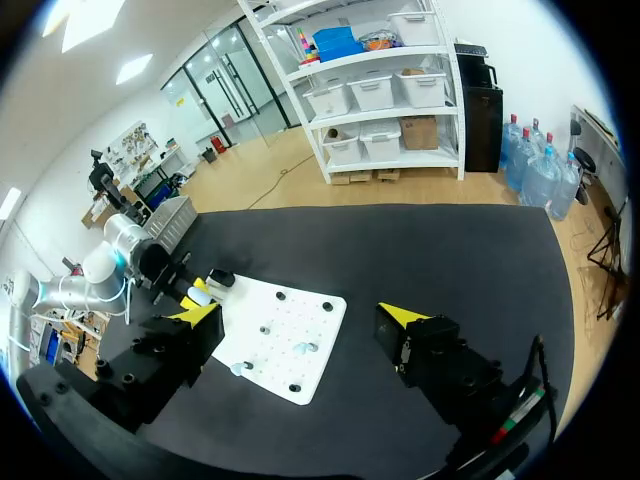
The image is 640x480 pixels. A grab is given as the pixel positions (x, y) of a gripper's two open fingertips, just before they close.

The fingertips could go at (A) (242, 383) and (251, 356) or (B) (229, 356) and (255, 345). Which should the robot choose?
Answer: A

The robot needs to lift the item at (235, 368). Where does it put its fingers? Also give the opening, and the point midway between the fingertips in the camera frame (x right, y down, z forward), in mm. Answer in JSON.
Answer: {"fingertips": [[243, 382], [248, 357]], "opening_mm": 40, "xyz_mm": [-86, 193, 245]}

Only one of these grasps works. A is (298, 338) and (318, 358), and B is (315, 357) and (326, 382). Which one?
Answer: A

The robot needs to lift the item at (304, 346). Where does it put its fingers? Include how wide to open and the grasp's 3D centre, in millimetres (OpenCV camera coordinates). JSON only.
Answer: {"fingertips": [[303, 337], [311, 359]], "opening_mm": 33, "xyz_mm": [1, 148, 244]}

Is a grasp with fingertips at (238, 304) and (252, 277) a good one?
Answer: No

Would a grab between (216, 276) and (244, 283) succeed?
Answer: Yes

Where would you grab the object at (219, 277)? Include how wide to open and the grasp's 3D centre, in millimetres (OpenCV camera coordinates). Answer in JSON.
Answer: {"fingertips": [[225, 296], [237, 271]], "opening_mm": 57, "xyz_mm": [-144, 96, 377]}

